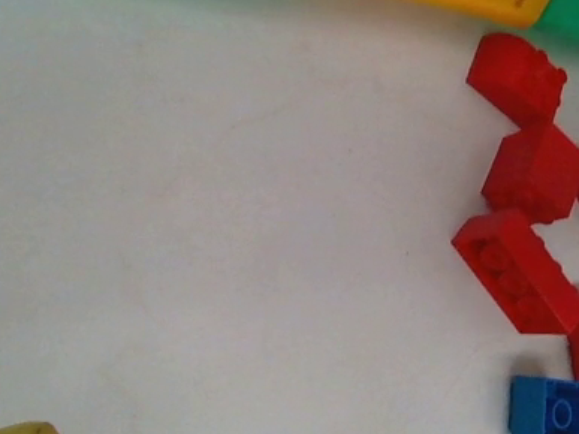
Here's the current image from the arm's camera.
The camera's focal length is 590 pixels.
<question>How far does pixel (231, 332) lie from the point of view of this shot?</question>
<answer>22.4cm.</answer>
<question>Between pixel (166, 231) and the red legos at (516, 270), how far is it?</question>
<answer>15.3cm.</answer>
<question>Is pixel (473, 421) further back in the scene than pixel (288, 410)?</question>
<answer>Yes.</answer>
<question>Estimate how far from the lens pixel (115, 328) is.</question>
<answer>20.7cm.</answer>
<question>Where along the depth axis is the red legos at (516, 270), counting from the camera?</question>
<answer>25.7cm.</answer>
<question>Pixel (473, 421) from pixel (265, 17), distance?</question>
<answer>20.5cm.</answer>
